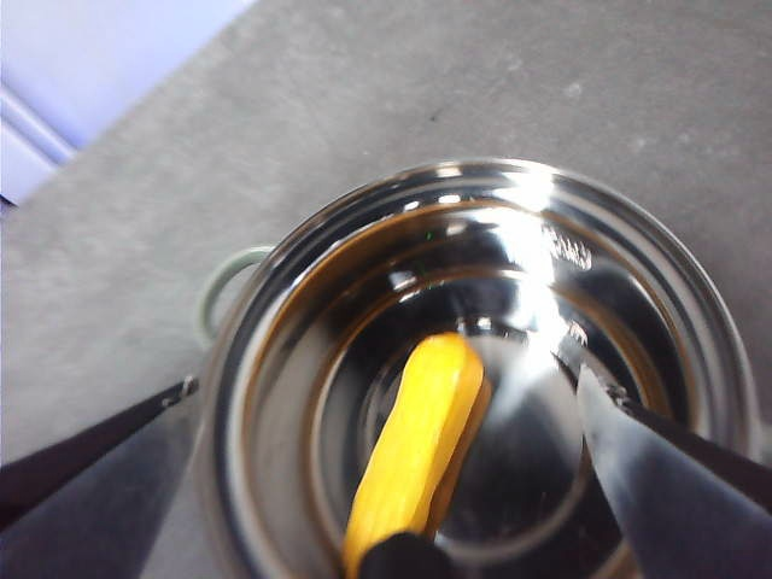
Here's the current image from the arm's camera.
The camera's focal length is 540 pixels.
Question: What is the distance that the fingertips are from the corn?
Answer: 0.152 m

